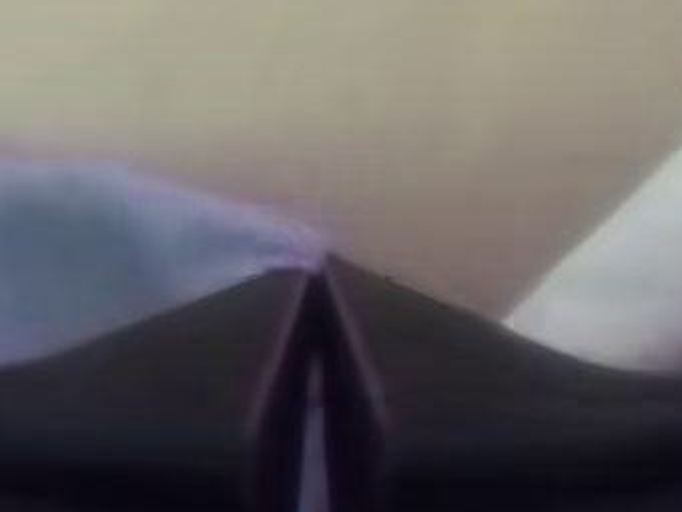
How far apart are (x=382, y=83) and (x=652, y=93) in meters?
0.074

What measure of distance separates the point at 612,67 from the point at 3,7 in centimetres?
20.0

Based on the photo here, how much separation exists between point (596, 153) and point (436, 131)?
0.043 m

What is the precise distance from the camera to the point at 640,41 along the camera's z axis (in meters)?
0.168

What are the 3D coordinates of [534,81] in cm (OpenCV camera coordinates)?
(5.2, -4.5, 17.4)

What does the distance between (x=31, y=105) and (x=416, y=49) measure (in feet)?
0.409

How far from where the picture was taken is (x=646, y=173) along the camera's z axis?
0.167m

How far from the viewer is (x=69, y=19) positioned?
203 millimetres

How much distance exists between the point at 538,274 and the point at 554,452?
0.138 m

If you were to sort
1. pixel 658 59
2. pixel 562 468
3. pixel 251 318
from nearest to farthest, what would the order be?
pixel 562 468 → pixel 251 318 → pixel 658 59

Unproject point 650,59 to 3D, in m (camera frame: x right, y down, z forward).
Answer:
(0.084, -0.049, 0.167)

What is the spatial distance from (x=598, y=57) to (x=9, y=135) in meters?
0.182

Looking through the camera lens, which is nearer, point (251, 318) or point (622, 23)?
point (251, 318)

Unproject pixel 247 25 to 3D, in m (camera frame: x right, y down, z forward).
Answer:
(-0.027, -0.066, 0.191)

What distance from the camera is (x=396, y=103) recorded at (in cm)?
18.1

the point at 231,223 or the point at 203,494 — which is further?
the point at 231,223

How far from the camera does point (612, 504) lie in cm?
4.4

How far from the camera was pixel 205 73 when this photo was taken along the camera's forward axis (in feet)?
0.633

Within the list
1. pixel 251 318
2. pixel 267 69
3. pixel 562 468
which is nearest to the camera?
pixel 562 468

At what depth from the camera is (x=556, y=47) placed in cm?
17.3

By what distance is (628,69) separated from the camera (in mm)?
169

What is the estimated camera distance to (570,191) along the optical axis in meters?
0.172
